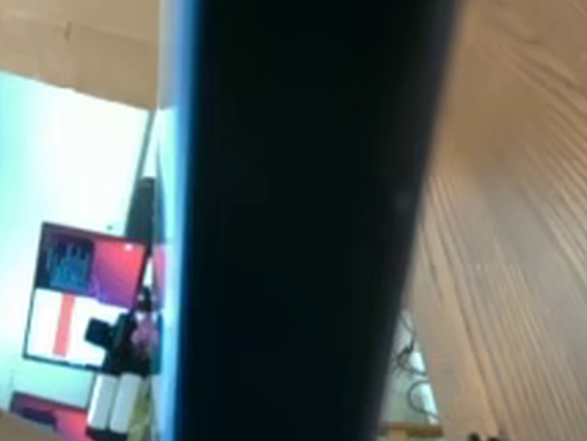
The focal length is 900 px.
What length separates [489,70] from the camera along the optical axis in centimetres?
75.3

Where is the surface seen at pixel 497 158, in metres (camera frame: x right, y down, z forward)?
(0.152, -0.045, 0.694)

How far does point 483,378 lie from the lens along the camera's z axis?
2.019 feet

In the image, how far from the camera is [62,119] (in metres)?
4.081

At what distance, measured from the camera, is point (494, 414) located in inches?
23.14

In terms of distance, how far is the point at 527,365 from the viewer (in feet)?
1.836

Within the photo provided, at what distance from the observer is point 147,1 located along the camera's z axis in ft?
3.009

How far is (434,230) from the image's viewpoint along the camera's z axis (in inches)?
31.05

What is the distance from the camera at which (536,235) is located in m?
0.599

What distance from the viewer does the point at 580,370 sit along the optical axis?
502mm
